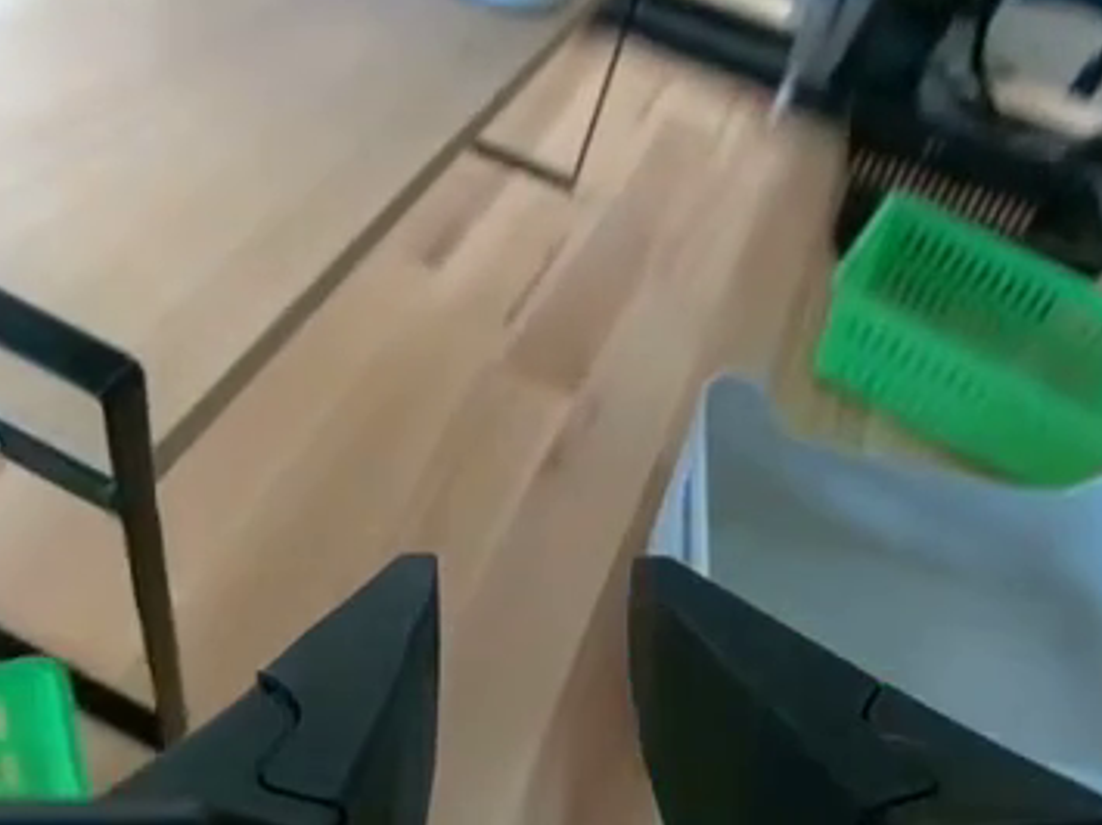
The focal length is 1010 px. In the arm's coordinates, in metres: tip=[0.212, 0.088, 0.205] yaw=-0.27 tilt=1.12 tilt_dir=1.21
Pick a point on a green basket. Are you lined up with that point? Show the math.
Green basket: at (1022, 401)
Spot straight below the gripper: below the picture
Gap right in the picture ≈ 0.279 m
Gap up in the picture ≈ 0.261 m
Picture right, in the arm's axes = (cos(yaw), sin(yaw)) = (cos(-0.27), sin(-0.27)) = (0.964, -0.267)
Picture up, in the arm's axes = (-sin(yaw), cos(yaw)) = (0.267, 0.964)
Move = gap right * picture right + gap up * picture up = 0.279 * (0.964, -0.267) + 0.261 * (0.267, 0.964) = (0.339, 0.177) m
Target = tip + move = (0.212, 0.088) + (0.339, 0.177) = (0.551, 0.265) m
Distance to move = sqrt(0.339^2 + 0.177^2) = 0.382 m
Lined up (within 0.02 m)? 0.382 >= 0.02, so no
